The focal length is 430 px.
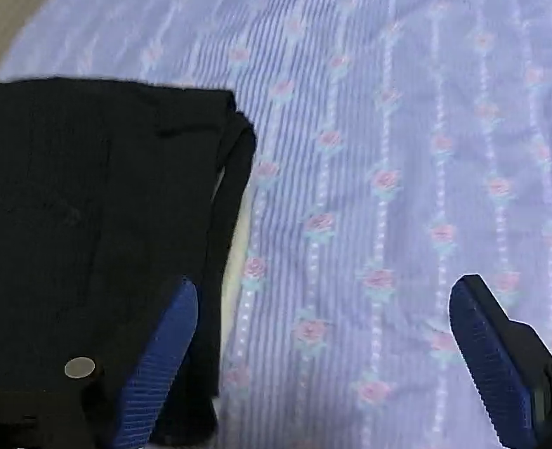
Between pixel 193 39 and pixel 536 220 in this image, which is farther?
pixel 193 39

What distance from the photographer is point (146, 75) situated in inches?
14.81

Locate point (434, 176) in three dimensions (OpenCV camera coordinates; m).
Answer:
(0.117, -0.034, 0.305)

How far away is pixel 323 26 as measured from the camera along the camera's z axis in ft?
1.224

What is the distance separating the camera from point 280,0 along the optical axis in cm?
39.5

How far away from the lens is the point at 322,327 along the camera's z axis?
0.277 meters

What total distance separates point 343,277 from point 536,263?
0.141 meters

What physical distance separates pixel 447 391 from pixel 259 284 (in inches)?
5.66

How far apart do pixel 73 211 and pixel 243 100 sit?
0.169 meters

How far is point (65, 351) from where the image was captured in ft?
0.774

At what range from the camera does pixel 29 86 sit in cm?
31.6

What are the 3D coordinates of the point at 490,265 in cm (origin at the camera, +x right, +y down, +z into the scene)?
(14.8, 3.2, 27.5)

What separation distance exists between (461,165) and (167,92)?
0.227 meters

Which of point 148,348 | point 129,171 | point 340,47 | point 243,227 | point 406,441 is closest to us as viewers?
point 148,348

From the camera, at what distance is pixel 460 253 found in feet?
0.922

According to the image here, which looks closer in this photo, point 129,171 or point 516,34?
point 129,171

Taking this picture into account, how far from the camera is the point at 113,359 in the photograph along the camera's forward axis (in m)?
0.080

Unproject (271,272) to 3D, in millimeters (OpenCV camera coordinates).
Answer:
(-3, 33, 296)

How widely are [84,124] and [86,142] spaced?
1.7cm

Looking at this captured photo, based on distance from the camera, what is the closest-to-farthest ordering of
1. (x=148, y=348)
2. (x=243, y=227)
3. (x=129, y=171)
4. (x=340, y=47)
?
1. (x=148, y=348)
2. (x=129, y=171)
3. (x=243, y=227)
4. (x=340, y=47)

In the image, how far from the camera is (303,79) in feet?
1.158

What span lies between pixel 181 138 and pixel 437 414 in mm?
247

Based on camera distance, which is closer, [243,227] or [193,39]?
[243,227]
